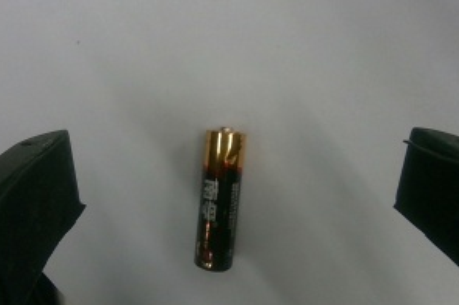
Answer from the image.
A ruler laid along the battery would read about 5.0 cm.
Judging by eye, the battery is 11.6 cm from the camera.
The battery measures 1.3 cm across.
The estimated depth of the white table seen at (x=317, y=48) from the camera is 12.3 cm.
